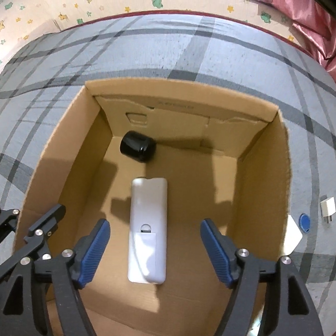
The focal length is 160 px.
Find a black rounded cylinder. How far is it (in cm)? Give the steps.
Pixel: (137, 150)
Endpoints: (122, 140), (154, 154)
Apparent span = √((154 − 122)² + (154 − 140)²) = 35 px
Physical span ≈ 4.8 cm
Depth = focal length × physical span ÷ apparent span = 160 × 4.8 ÷ 35 = 21.9 cm
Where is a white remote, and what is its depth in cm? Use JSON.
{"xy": [149, 227], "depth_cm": 18.1}
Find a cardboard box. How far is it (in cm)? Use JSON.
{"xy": [260, 181], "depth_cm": 14.0}
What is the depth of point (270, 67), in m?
0.28
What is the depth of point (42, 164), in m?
0.12
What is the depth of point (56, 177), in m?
0.14
